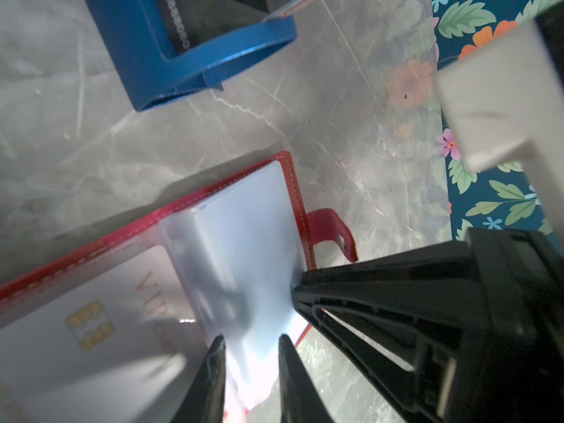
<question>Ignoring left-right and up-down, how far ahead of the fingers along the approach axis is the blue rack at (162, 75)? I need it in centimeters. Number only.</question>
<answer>2.1</answer>
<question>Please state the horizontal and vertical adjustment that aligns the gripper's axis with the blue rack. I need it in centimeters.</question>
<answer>2.9 left, 9.0 up</answer>
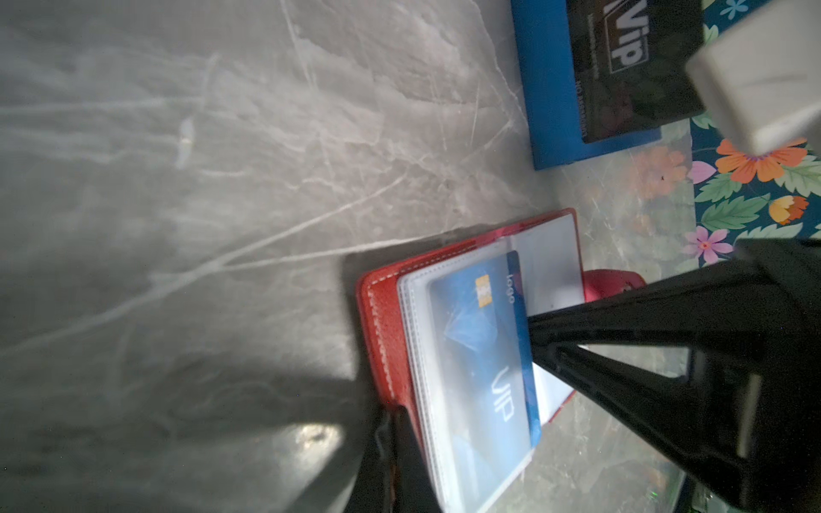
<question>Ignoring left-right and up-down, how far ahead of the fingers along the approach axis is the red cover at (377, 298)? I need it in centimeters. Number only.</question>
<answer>0.8</answer>
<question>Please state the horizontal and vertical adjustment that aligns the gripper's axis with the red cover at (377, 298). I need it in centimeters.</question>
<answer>0.6 left, 4.0 up</answer>
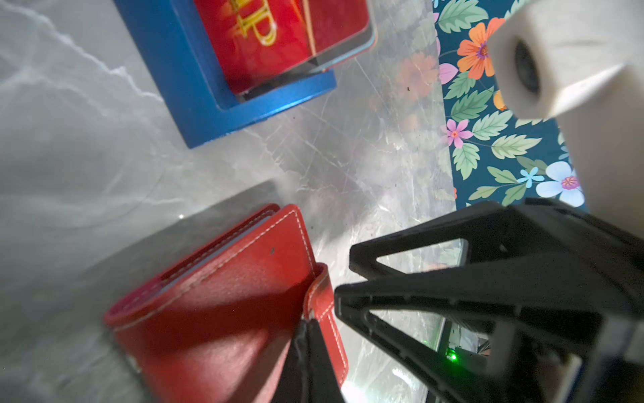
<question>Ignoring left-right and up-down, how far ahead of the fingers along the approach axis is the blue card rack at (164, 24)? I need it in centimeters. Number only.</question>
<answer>2.0</answer>
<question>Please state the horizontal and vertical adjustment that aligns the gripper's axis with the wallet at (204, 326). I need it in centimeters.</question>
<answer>3.5 left, 2.1 up</answer>
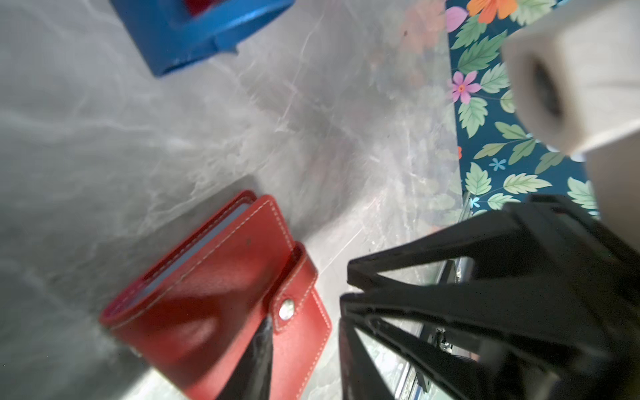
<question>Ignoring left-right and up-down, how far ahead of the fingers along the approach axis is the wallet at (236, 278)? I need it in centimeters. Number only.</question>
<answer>0.6</answer>
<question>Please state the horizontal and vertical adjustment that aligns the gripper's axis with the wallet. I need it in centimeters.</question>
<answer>3.0 left, 2.0 up</answer>
